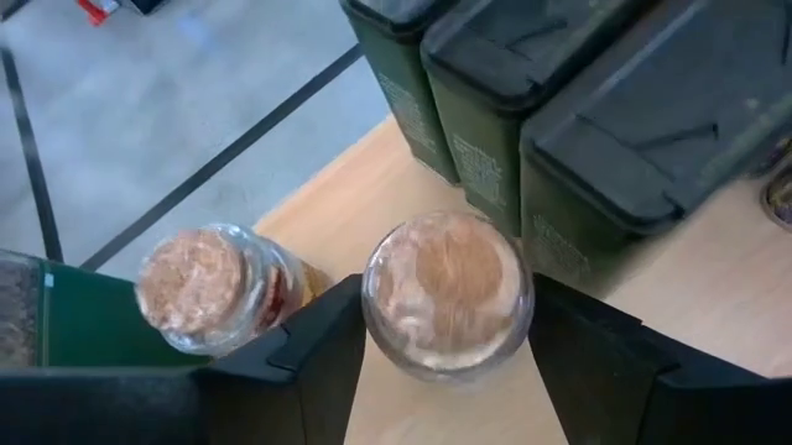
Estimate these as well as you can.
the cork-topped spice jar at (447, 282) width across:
3.6 cm
